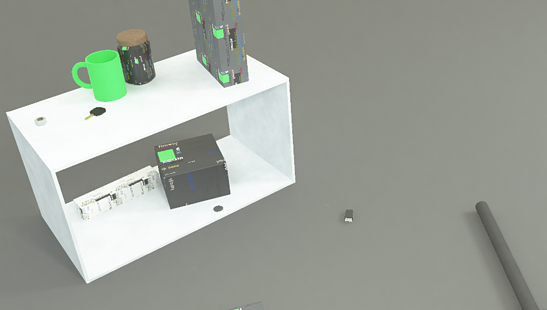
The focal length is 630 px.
Between the mug near (x=103, y=75) and the box near (x=117, y=192), how far is it in cm? Round it. Spell it out.
Answer:
twenty-nine centimetres
What's the camera's distance to the spot at pixel (x=243, y=123) in cm? Round it. Spell it out.
Answer:
one hundred fifty-five centimetres
What's the distance between the key near (x=96, y=112) and the spot at pixel (x=259, y=254) in cm? Round it. Spell it out.
Answer:
forty-three centimetres
